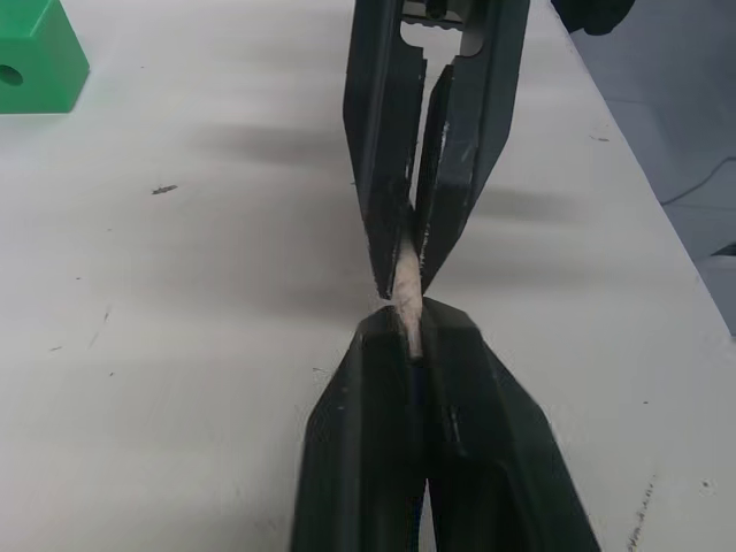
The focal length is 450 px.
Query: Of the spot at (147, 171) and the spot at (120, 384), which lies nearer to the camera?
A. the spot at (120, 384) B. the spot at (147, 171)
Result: A. the spot at (120, 384)
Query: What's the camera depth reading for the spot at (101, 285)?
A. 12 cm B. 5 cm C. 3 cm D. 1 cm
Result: A. 12 cm
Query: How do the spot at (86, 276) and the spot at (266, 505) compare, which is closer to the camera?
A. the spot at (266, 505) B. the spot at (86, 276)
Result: A. the spot at (266, 505)
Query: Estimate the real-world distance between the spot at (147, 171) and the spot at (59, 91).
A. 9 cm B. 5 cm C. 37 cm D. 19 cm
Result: B. 5 cm
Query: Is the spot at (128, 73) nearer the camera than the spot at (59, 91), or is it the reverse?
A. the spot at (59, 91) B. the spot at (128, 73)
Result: A. the spot at (59, 91)
